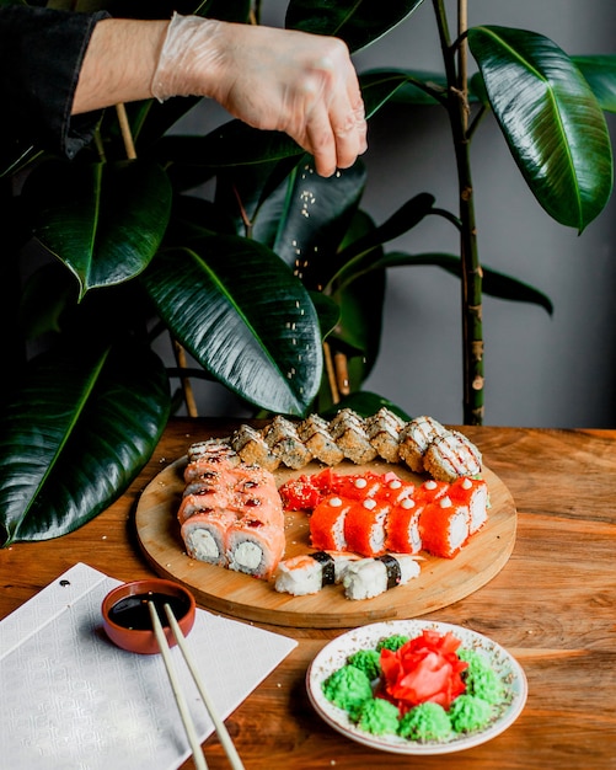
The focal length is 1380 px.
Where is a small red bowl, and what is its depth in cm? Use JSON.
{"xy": [138, 613], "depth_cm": 105.5}
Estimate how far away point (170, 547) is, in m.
1.175
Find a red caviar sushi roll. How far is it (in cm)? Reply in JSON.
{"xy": [444, 527], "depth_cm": 114.0}
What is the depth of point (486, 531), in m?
1.190
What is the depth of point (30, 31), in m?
1.048
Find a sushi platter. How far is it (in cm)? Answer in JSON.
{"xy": [298, 541], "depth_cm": 118.8}
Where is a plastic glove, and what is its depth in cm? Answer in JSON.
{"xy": [269, 83], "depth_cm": 107.6}
